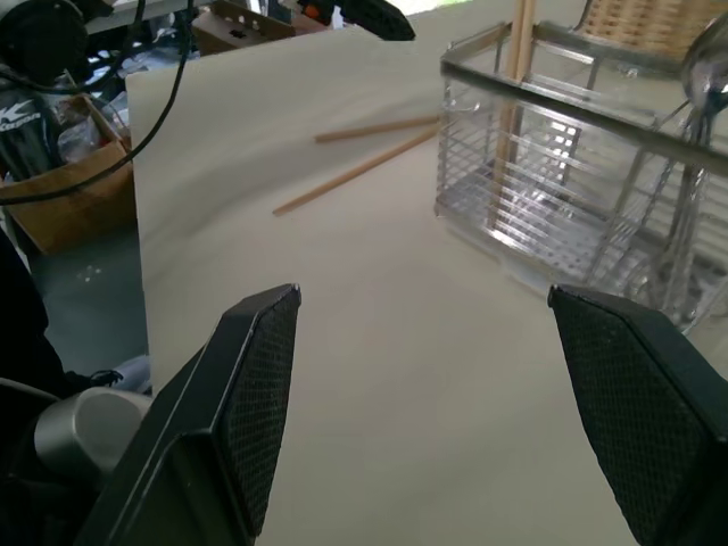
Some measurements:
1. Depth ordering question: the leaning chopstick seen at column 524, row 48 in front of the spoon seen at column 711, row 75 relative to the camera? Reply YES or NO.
NO.
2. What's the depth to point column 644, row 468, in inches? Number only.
2.6
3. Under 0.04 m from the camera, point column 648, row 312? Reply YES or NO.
NO.
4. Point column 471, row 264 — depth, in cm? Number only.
34.7
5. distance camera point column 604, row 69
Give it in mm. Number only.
291
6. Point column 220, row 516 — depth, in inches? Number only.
2.5
